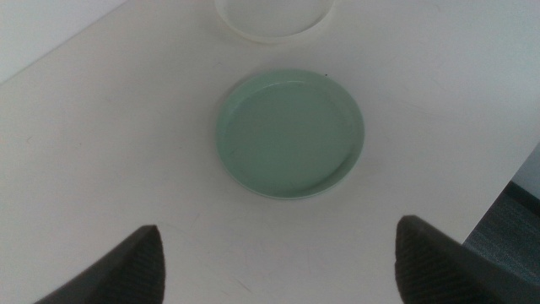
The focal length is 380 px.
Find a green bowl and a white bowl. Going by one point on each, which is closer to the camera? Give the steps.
Green bowl: at (288, 133), depth ≈ 50.5 cm
White bowl: at (272, 19), depth ≈ 62.6 cm
Comparison: 50.5 < 62.6
Closer: green bowl
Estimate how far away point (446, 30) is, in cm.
58.1
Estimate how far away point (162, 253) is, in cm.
11.9
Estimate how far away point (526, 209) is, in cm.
124.7
